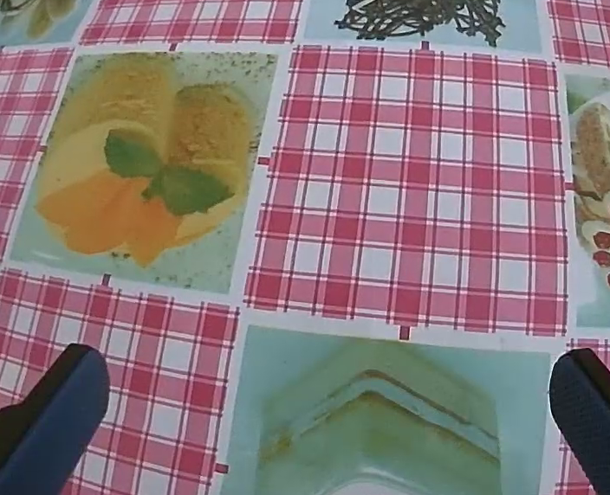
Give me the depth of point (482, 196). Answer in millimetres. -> 203 millimetres.
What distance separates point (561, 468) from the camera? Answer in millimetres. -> 166 millimetres.
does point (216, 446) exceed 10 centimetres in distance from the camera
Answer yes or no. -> Yes.
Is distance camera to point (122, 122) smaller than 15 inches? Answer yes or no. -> Yes.
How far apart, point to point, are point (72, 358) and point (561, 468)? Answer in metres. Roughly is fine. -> 0.17 metres.
